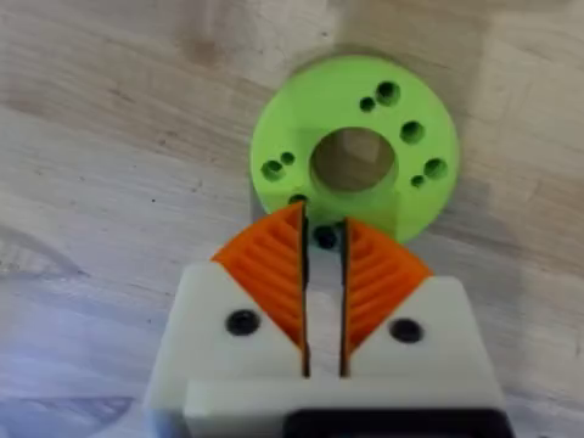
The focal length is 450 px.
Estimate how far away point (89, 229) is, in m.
0.23
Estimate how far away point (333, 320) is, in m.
0.25
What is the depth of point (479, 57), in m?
0.19
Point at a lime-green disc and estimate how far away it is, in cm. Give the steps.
Position in the image: (353, 91)
Edges: (254, 130), (459, 159)
Size in pixels = sqrt((459 - 254)^2 + (159 - 130)^2) = 207 px
Real size: about 8.7 cm
Depth = focal length * real size / size in pixels = 450 * 8.7 / 207 = 18.9 cm
